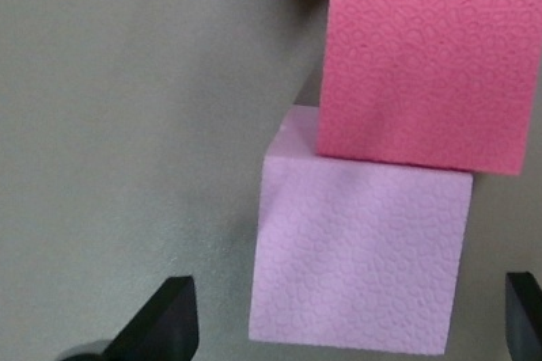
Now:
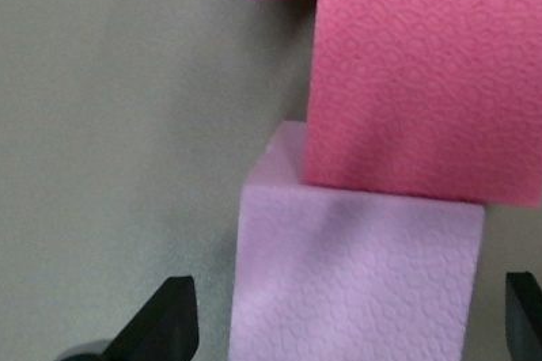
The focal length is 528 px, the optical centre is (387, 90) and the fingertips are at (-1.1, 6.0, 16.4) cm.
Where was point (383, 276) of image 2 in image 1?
[385, 235]
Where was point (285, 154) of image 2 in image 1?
[298, 132]
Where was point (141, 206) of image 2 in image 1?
[162, 183]
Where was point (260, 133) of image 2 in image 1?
[271, 116]
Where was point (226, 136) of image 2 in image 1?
[240, 119]
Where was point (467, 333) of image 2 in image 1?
[458, 285]
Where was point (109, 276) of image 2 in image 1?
[132, 247]
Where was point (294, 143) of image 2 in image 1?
[303, 123]
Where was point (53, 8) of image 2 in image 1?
[82, 4]
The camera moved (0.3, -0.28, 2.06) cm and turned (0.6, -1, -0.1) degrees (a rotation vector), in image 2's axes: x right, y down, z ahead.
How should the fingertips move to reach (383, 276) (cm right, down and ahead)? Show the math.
In image 1: (385, 235)
Lens distortion: small
With the camera's turn undone = (385, 235) rotated by (-0.6, 1, 0.1) degrees = (394, 241)
Parallax in y = 241 - 276 = -35 px
Pixels from centre = 241 - 90 = 151 px
Depth = (focal length × move down - pixels from centre × move ahead) / parallax = (528 × (-0.28) - 151 × 2.06) / (-35) = (-147.84 - 311.06) / (-35) = -458.9 / (-35) = 13.1 cm
Right of the camera = (x - centre x) × depth / focal length = (383 - 387) × 13.1 / 528 = -0.1 cm
Down from the camera = (y - centre y) × depth / focal length = (276 - 90) × 13.1 / 528 = 4.6 cm
From the fingertips = (right, down, depth) - fingertips = (-0.1, 4.6, 13.1) - (-1.1, 6.0, 16.4) = (1.0, -1.4, -3.3) cm
Would closing now pinch that exact spot? maybe
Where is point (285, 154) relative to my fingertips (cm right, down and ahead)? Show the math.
In image 1: (298, 132)
Lens distortion: small
With the camera's turn undone = (298, 132) rotated by (-0.6, 1, 0.1) degrees = (307, 137)
Parallax in x = 307 - 285 = 22 px
Pixels from centre = 307 - 387 = -80 px
Depth = (focal length × move right - pixels from centre × move ahead) / parallax = (528 × 0.3 - (-80) × 2.06) / 22 = (158.4 - (-164.8)) / 22 = 323.2 / 22 = 14.7 cm
Right of the camera = (x - centre x) × depth / focal length = (285 - 387) × 14.7 / 528 = -2.8 cm
Down from the camera = (y - centre y) × depth / focal length = (154 - 90) × 14.7 / 528 = 1.8 cm
From the fingertips = (right, down, depth) - fingertips = (-2.8, 1.8, 14.7) - (-1.1, 6.0, 16.4) = (-1.7, -4.2, -1.7) cm
Would closing now pinch that exact spot? no
